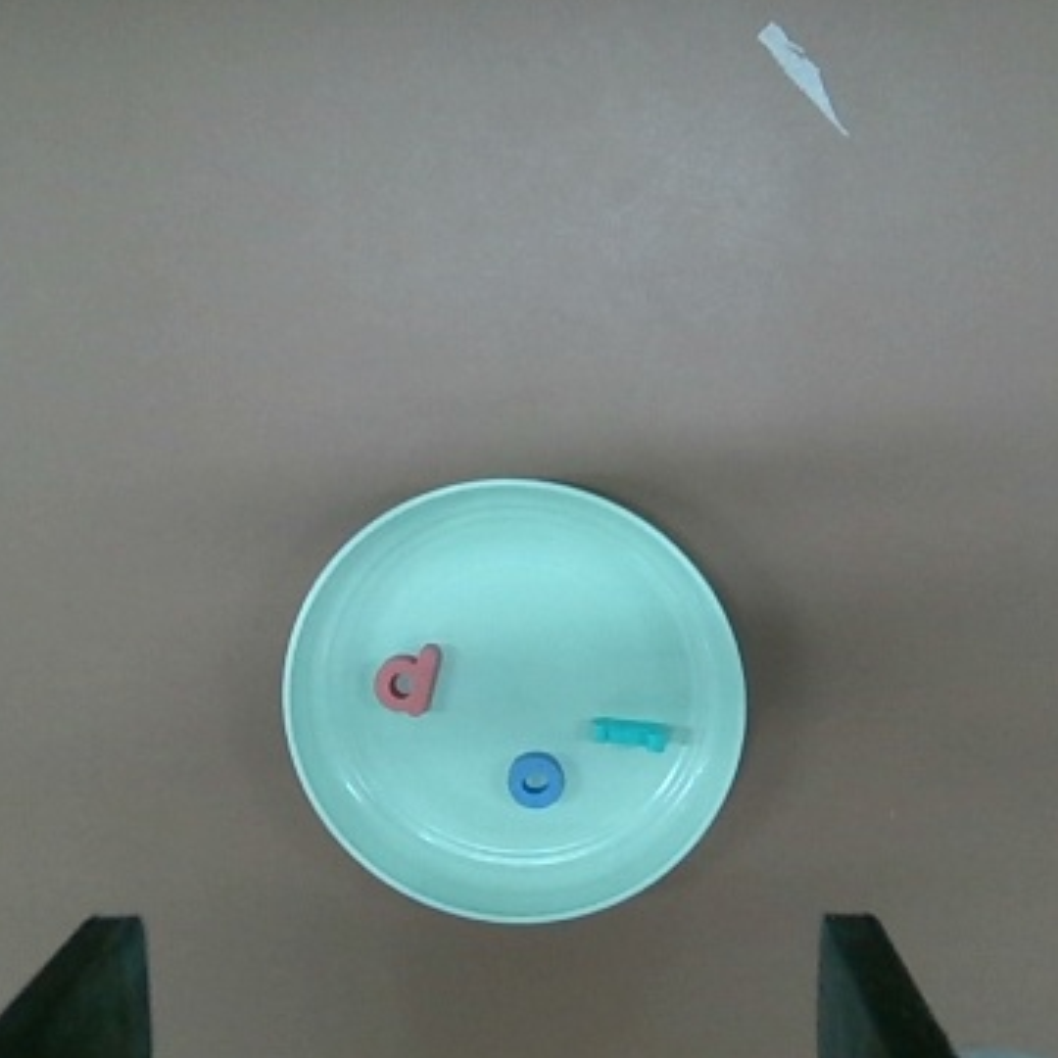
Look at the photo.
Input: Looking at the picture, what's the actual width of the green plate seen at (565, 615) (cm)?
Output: 19.7cm
